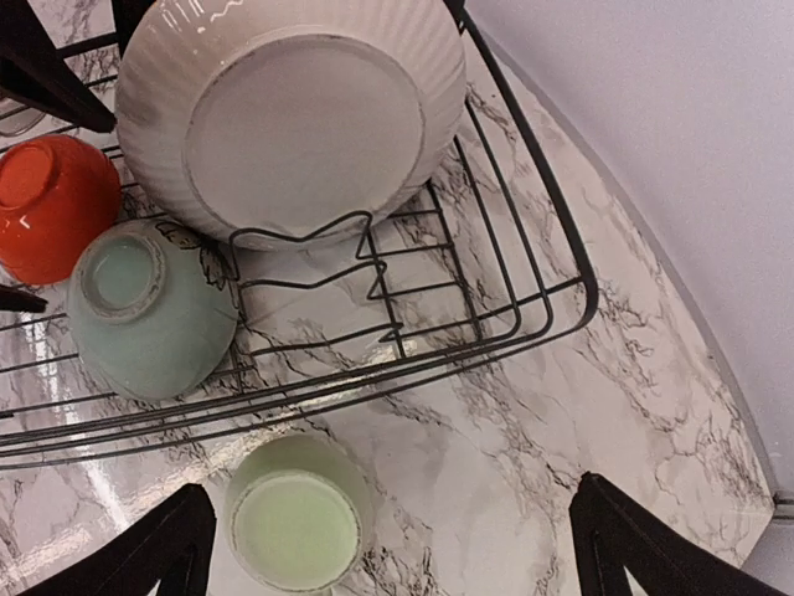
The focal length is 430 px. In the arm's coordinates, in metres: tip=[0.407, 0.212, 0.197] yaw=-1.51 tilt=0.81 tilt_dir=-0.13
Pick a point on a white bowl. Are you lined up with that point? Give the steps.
White bowl: at (282, 117)
Going straight down, the gripper lands at: (348, 473)
Offset right in the picture ≈ -0.042 m
Offset up in the picture ≈ 0.160 m
Picture right, in the arm's axes = (cos(yaw), sin(yaw)) = (cos(-1.51), sin(-1.51)) = (0.061, -0.998)
Picture up, in the arm's axes = (-sin(yaw), cos(yaw)) = (0.998, 0.061)
Move = offset right × picture right + offset up × picture up = -0.042 × (0.061, -0.998) + 0.160 × (0.998, 0.061) = (0.157, 0.052) m
Target = tip + move = (0.407, 0.212) + (0.157, 0.052) = (0.564, 0.264) m
Length of the move = √(0.157² + 0.052²) = 0.165 m
Lined up (within 0.02 m)? 0.165 ≥ 0.02, so no
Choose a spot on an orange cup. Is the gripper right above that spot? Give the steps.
Orange cup: at (58, 183)
Going straight down, the gripper lands at: (348, 473)
Offset right in the picture ≈ -0.193 m
Offset up in the picture ≈ 0.154 m
Picture right, in the arm's axes = (cos(yaw), sin(yaw)) = (cos(-1.51), sin(-1.51)) = (0.061, -0.998)
Picture up, in the arm's axes = (-sin(yaw), cos(yaw)) = (0.998, 0.061)
Move = offset right × picture right + offset up × picture up = -0.193 × (0.061, -0.998) + 0.154 × (0.998, 0.061) = (0.142, 0.202) m
Target = tip + move = (0.407, 0.212) + (0.142, 0.202) = (0.549, 0.414) m
Length of the move = √(0.142² + 0.202²) = 0.247 m
Lined up (within 0.02 m)? 0.247 ≥ 0.02, so no
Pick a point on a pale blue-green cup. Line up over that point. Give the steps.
Pale blue-green cup: at (153, 292)
Going straight down, the gripper lands at: (348, 473)
Offset right in the picture ≈ -0.103 m
Offset up in the picture ≈ 0.083 m
Picture right, in the arm's axes = (cos(yaw), sin(yaw)) = (cos(-1.51), sin(-1.51)) = (0.061, -0.998)
Picture up, in the arm's axes = (-sin(yaw), cos(yaw)) = (0.998, 0.061)
Move = offset right × picture right + offset up × picture up = -0.103 × (0.061, -0.998) + 0.083 × (0.998, 0.061) = (0.077, 0.108) m
Target = tip + move = (0.407, 0.212) + (0.077, 0.108) = (0.484, 0.320) m
Length of the move = √(0.077² + 0.108²) = 0.133 m
Lined up to begin with (within 0.02 m)? 0.133 ≥ 0.02, so no
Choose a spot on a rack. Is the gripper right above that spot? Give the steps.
Rack: at (475, 276)
Going straight down, the gripper lands at: (348, 473)
Offset right in the picture ≈ 0.102 m
Offset up in the picture ≈ 0.135 m
Picture right, in the arm's axes = (cos(yaw), sin(yaw)) = (cos(-1.51), sin(-1.51)) = (0.061, -0.998)
Picture up, in the arm's axes = (-sin(yaw), cos(yaw)) = (0.998, 0.061)
Move = offset right × picture right + offset up × picture up = 0.102 × (0.061, -0.998) + 0.135 × (0.998, 0.061) = (0.141, -0.094) m
Target = tip + move = (0.407, 0.212) + (0.141, -0.094) = (0.548, 0.118) m
Length of the move = √(0.141² + (-0.094)²) = 0.169 m
Lined up (within 0.02 m)? 0.169 ≥ 0.02, so no
